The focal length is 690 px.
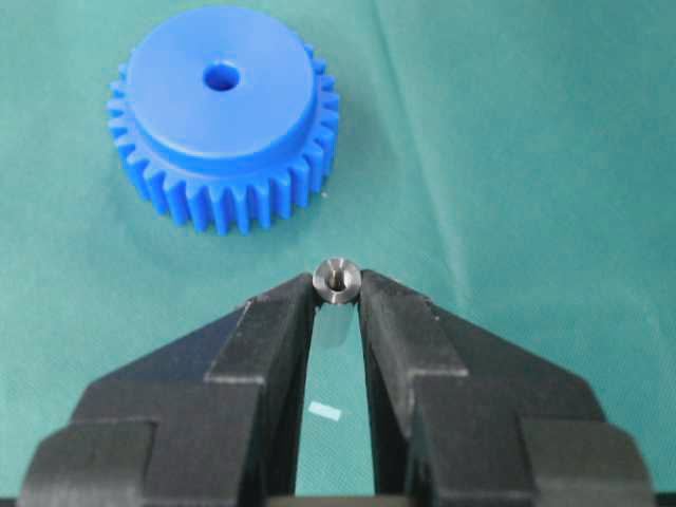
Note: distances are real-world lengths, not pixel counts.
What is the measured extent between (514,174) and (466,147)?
21 millimetres

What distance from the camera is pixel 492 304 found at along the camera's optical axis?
24.2 centimetres

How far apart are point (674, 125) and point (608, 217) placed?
5.3cm

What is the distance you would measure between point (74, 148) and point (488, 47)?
170mm

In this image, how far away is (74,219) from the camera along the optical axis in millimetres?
240

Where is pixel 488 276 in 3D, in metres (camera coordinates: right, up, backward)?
(0.056, -0.005, -0.247)

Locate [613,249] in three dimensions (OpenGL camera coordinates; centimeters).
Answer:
(10.1, 0.5, -24.9)

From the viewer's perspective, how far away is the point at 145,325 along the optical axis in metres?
0.225

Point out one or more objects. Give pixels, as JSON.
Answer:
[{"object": "shaft", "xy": [338, 281]}, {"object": "gear", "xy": [223, 117]}]

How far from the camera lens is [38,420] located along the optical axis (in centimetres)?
21.0

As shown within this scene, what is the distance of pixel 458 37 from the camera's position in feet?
0.939

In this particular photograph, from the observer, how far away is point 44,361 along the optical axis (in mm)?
218

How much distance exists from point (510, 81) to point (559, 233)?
2.71 inches

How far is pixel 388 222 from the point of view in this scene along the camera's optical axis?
25.3cm

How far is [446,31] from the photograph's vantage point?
0.287 metres
